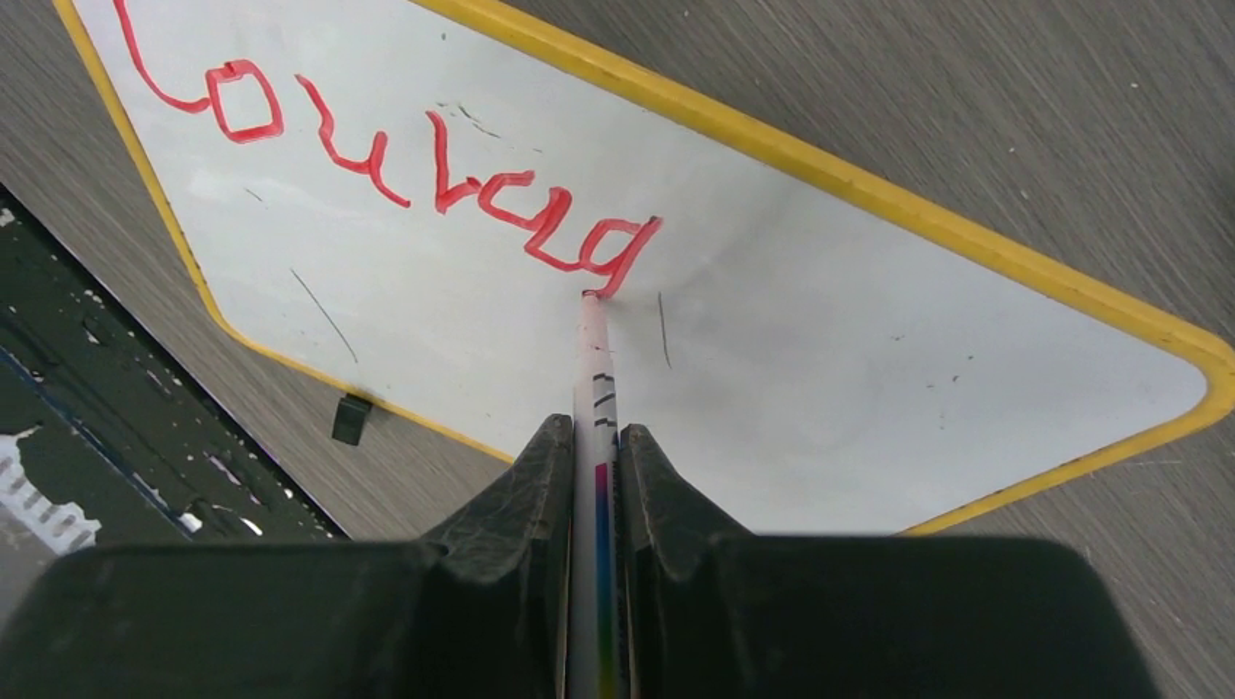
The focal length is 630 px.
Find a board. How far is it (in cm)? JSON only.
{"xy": [874, 366], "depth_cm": 16.7}
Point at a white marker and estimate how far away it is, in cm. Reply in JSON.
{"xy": [594, 382], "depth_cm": 14.8}
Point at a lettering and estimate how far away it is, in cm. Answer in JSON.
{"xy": [379, 156], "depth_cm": 16.7}
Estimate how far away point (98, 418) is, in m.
0.33
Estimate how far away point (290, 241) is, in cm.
21.1
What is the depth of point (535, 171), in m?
0.15
